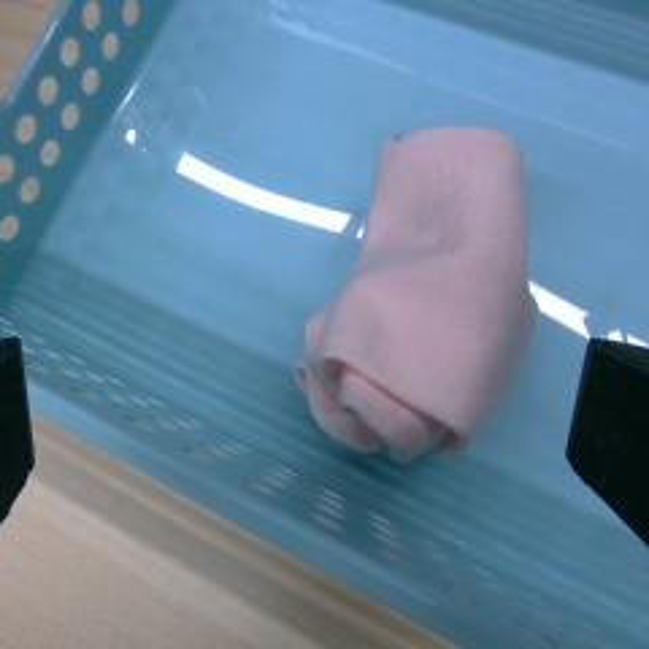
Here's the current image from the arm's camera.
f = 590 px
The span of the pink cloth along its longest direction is 0.089 metres.
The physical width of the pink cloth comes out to 0.047 metres.
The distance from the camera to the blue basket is 0.220 metres.
